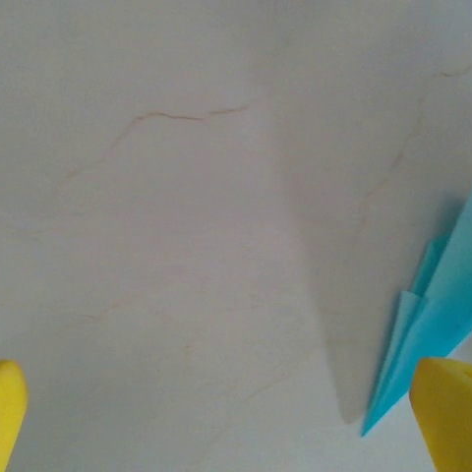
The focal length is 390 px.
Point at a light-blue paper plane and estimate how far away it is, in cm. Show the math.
Pixel: (471, 267)
Edge pixels: (404, 291), (465, 337)
Apparent size = √((465 − 404)² + (337 − 291)²) = 76 px
True size ≈ 5.3 cm
Distance = focal length × true size / apparent size = 390 × 5.3 / 76 = 27.2 cm
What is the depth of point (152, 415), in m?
0.193
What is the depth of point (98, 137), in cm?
21.0
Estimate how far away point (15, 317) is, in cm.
18.1
